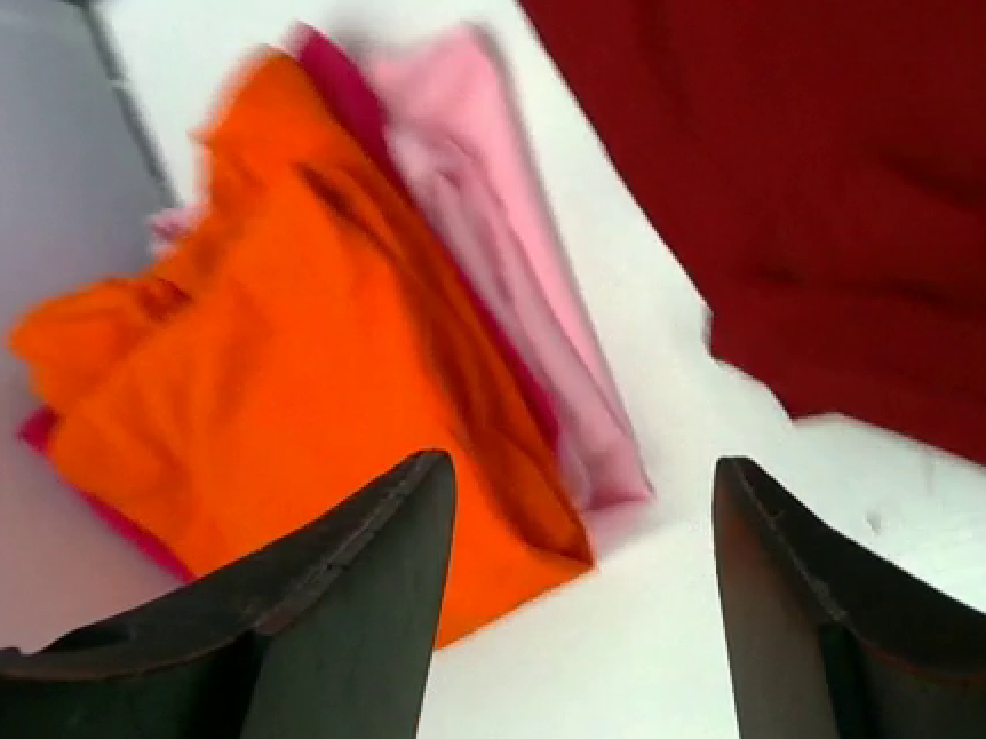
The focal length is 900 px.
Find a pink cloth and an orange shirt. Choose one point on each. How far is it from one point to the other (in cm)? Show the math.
Pink cloth: pixel (454, 131), depth ≈ 36.4 cm
Orange shirt: pixel (307, 344), depth ≈ 34.7 cm
Gap across the image ≈ 10.3 cm
Depth gap = 36.4 - 34.7 = 1.7 cm
Total distance = sqrt(gap across the image^2 + depth gap^2) = sqrt(10.3^2 + 1.7^2) = 10.4 cm
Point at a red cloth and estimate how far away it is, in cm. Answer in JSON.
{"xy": [973, 92], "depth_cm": 27.6}
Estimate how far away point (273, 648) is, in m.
0.070
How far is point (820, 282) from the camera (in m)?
0.310
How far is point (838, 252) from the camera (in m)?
0.305
